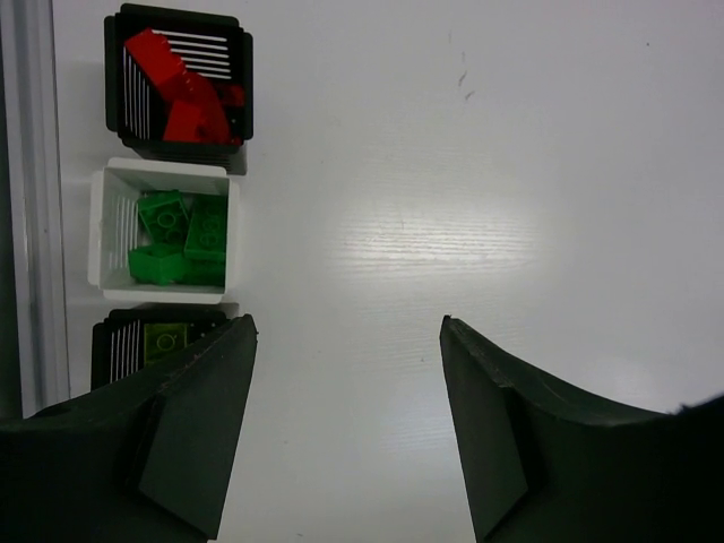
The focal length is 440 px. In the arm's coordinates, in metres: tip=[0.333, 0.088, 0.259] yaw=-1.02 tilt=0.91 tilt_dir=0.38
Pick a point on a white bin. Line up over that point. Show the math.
White bin: pixel (125, 180)
Spot straight below the gripper: (298, 300)
Offset right in the picture ≈ -0.121 m
Offset up in the picture ≈ 0.085 m
Picture right, in the arm's axes = (cos(yaw), sin(yaw)) = (cos(-1.02), sin(-1.02)) = (0.523, -0.852)
Picture up, in the arm's axes = (-sin(yaw), cos(yaw)) = (0.852, 0.523)
Move = offset right × picture right + offset up × picture up = -0.121 × (0.523, -0.852) + 0.085 × (0.852, 0.523) = (0.009, 0.148) m
New position = tip + move = (0.333, 0.088) + (0.009, 0.148) = (0.342, 0.236) m
Length of the move = √(0.009² + 0.148²) = 0.148 m
Lined up before the move (within 0.02 m)? 0.148 ≥ 0.02, so no
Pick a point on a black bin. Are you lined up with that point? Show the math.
Black bin: pixel (212, 44)
Spot straight below the gripper: (298, 300)
Offset right in the picture ≈ -0.063 m
Offset up in the picture ≈ 0.175 m
Picture right, in the arm's axes = (cos(yaw), sin(yaw)) = (cos(-1.02), sin(-1.02)) = (0.523, -0.852)
Picture up, in the arm's axes = (-sin(yaw), cos(yaw)) = (0.852, 0.523)
Move = offset right × picture right + offset up × picture up = -0.063 × (0.523, -0.852) + 0.175 × (0.852, 0.523) = (0.116, 0.145) m
New position = tip + move = (0.333, 0.088) + (0.116, 0.145) = (0.449, 0.233) m
Length of the move = √(0.116² + 0.145²) = 0.186 m
Lined up (within 0.02 m)? 0.186 ≥ 0.02, so no
